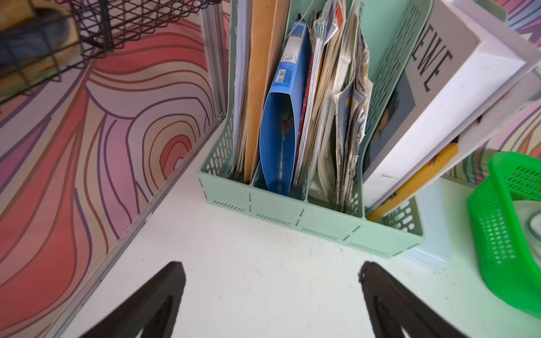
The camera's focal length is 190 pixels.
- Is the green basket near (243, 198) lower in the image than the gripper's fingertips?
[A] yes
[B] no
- B
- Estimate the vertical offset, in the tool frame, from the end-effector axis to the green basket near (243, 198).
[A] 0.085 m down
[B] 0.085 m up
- A
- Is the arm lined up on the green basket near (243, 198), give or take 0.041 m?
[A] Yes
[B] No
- B
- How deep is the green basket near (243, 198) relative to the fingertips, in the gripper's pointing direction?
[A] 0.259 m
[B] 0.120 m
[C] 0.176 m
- C
